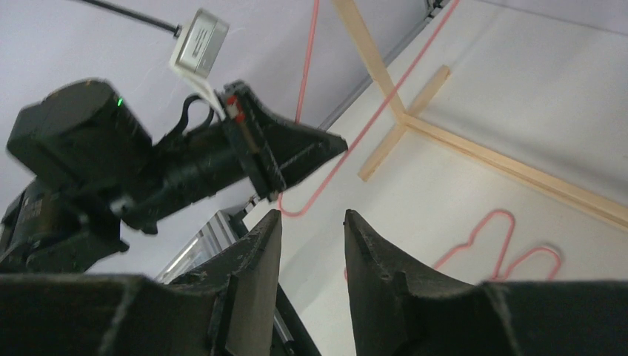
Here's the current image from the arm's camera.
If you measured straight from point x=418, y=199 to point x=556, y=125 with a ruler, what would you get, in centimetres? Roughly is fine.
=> 24 centimetres
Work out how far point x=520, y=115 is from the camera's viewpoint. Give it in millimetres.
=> 524 millimetres
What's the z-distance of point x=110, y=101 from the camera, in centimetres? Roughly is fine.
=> 20 centimetres
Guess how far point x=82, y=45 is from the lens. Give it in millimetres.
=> 473 millimetres
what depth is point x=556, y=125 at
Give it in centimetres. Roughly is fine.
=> 49 centimetres
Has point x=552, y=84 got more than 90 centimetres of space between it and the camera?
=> No
